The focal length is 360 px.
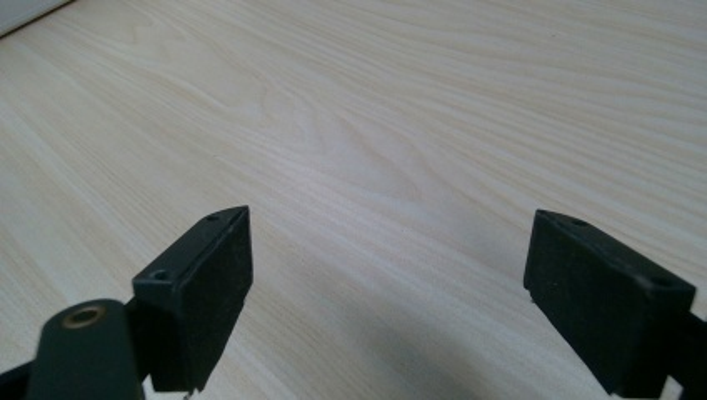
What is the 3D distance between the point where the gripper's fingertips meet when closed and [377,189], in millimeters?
64

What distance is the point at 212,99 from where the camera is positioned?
219mm

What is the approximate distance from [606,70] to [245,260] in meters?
0.224

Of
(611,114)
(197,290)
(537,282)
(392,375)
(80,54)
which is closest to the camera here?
(197,290)

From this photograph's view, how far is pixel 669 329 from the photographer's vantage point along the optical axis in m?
0.062

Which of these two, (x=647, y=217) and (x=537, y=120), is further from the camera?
(x=537, y=120)

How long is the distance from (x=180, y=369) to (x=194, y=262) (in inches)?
0.75

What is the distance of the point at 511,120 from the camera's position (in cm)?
19.1

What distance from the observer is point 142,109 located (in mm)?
220

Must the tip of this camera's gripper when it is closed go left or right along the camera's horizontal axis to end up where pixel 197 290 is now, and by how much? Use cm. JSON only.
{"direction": "left", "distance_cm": 3.8}

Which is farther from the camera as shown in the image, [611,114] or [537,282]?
[611,114]

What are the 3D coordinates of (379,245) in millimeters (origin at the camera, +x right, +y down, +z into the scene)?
(12, 20, 160)

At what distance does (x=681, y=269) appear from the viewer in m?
0.144

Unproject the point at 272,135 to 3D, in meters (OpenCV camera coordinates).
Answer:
(-0.044, -0.035, 0.200)

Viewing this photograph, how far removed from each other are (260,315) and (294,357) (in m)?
0.022

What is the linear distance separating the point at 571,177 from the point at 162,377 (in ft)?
0.584

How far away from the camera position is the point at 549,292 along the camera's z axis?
8.8 centimetres

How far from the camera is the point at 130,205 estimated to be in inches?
7.19

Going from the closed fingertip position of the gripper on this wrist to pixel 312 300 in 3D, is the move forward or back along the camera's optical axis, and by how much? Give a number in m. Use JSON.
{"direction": "forward", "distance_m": 0.037}

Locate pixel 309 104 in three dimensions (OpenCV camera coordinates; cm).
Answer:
(-2.5, -5.5, 21.0)

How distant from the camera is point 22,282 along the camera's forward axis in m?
0.165

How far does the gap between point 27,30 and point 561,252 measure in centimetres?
38.7

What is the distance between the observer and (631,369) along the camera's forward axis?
66mm

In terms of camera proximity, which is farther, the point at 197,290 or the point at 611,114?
the point at 611,114

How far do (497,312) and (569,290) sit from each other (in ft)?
0.215

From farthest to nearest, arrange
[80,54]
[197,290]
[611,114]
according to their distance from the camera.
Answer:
[80,54], [611,114], [197,290]

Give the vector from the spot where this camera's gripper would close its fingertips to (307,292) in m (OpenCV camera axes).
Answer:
(-0.028, 0.032, 0.039)
